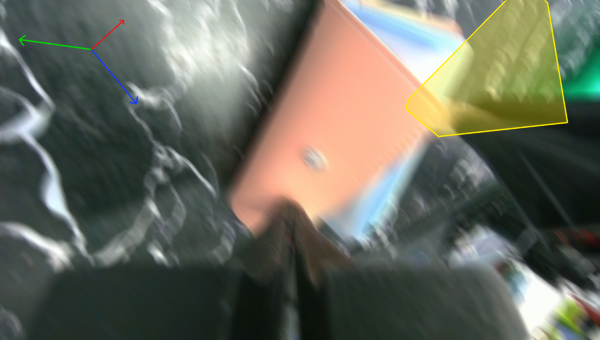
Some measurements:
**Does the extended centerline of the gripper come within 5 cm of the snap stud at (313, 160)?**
yes

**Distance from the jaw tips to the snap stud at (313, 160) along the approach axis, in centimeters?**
1.0

